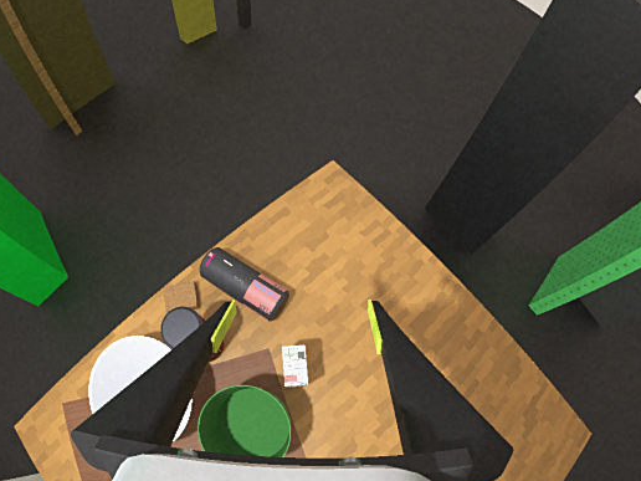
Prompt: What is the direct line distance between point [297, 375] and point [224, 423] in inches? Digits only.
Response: 6

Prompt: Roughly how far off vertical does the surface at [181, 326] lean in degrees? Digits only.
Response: 90

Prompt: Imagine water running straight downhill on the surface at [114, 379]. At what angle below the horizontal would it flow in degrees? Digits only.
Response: 62

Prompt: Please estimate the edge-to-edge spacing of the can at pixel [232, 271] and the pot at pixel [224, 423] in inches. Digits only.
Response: 4

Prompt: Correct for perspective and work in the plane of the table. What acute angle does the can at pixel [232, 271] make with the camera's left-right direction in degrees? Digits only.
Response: 31

